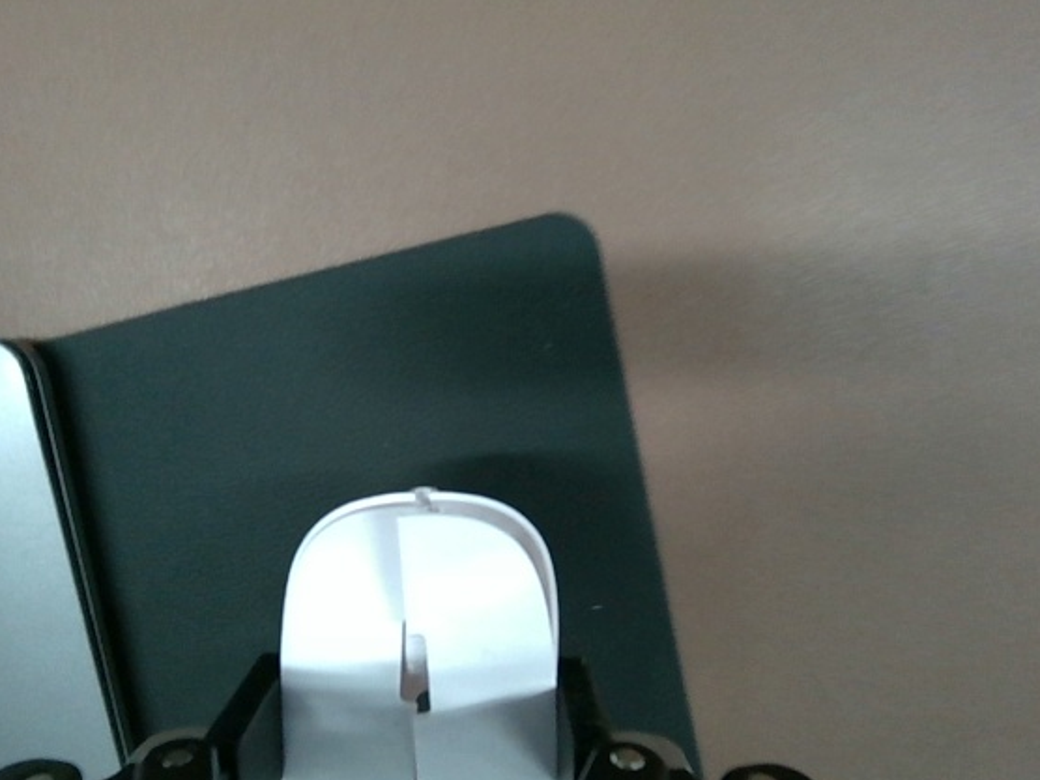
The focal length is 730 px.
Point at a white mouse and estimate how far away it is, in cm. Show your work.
Pixel: (419, 621)
Endpoints: (281, 688), (556, 684)
Size in pixels = sqrt((556 - 281)^2 + (688 - 684)^2) = 275 px
Actual size: about 5.3 cm
Depth = focal length * actual size / size in pixels = 730 * 5.3 / 275 = 14.1 cm
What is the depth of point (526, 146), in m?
0.184
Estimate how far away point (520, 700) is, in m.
0.136
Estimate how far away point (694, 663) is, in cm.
20.9
